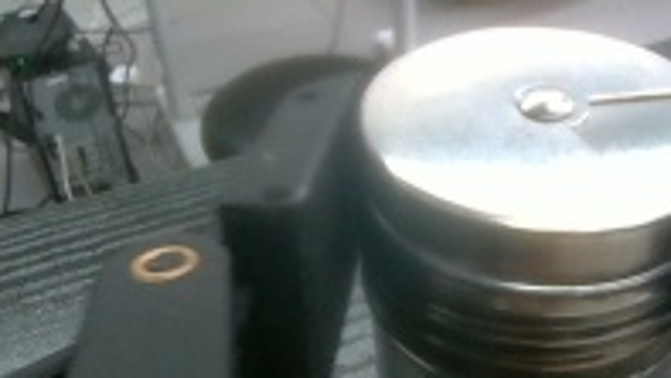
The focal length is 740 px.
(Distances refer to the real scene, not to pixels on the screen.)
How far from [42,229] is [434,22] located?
1.781 meters

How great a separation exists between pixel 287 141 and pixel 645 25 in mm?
2252

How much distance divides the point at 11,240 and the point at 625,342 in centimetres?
51.1

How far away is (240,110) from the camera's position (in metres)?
0.941

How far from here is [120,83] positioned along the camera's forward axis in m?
1.891

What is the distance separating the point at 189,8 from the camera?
1592 mm

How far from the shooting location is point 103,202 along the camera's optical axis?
1.783ft

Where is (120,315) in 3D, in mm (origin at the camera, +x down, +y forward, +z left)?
(10, 68, 18)

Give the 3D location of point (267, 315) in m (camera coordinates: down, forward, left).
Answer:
(0.012, 0.077, 0.006)

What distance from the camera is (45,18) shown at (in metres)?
1.520

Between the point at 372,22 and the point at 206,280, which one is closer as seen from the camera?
the point at 206,280

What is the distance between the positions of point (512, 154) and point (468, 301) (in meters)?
0.014

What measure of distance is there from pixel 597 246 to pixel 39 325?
0.452 metres

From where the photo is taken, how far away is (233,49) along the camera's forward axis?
1.917 m

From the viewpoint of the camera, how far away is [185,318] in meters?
0.067

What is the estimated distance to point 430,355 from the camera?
7.5cm

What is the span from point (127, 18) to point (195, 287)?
7.795 ft

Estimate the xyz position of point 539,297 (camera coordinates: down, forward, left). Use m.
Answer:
(0.010, 0.065, -0.018)

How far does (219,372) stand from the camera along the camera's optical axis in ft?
0.197

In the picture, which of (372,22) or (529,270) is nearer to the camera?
(529,270)
